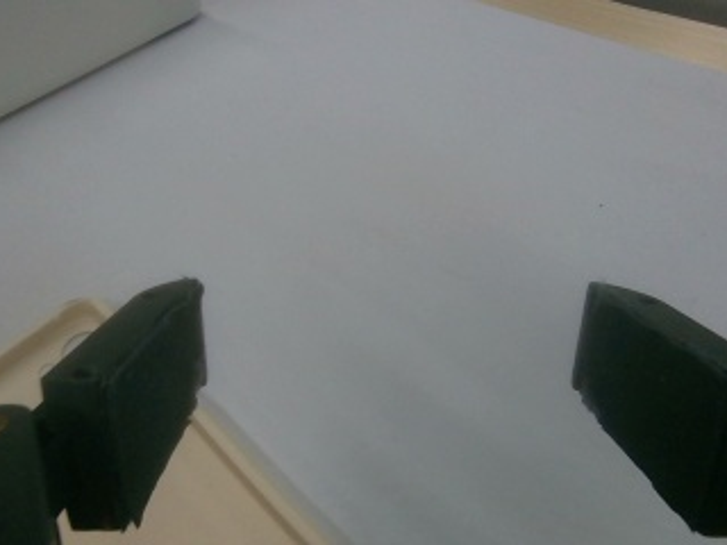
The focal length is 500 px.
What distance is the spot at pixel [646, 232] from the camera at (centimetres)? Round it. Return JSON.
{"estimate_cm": 22}
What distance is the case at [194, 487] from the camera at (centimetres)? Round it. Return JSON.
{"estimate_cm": 17}
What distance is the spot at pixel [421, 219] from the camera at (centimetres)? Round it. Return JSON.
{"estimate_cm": 24}
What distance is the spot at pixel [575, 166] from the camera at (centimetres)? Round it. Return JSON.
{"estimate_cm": 25}
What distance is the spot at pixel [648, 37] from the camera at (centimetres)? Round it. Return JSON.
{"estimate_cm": 31}
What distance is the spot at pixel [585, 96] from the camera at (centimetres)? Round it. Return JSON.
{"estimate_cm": 28}
